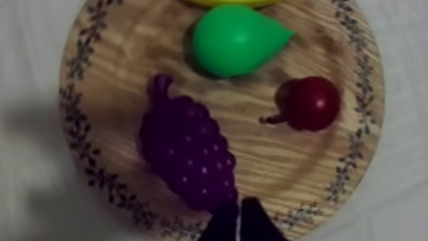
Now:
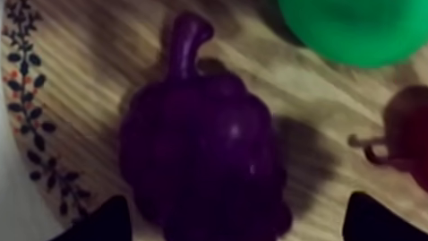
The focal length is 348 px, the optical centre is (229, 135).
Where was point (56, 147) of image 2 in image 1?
[102, 162]
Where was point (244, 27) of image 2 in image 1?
[187, 78]
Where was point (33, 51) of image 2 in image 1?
[81, 113]
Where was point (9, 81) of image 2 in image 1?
[69, 131]
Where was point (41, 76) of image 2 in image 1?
[88, 125]
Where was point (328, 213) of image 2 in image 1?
[264, 166]
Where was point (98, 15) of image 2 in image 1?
[113, 88]
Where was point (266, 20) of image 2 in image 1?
[196, 71]
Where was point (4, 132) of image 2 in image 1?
[66, 166]
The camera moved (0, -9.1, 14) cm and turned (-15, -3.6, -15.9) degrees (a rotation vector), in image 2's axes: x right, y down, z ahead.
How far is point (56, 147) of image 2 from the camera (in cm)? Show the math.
Match in image 1: (102, 162)
Lens distortion: too large to triangulate
Estimated depth ≈ 16.4 cm
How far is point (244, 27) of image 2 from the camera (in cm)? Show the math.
Match in image 1: (187, 78)
Lens distortion: small
Without the rotation = (187, 78) rotated by (15, 3.6, 15.9) degrees = (238, -28)
Disparity in y = -28 − 27 = -55 px
Pixels from centre = -28 − 135 = -163 px
Depth = (focal length × move down − pixels from centre × move ahead) ÷ disparity = (348 × (-9.1) − (-163) × 14) ÷ (-55) = (-3166.8 − (-2282)) ÷ (-55) = -884.8 ÷ (-55) = 16.1 cm
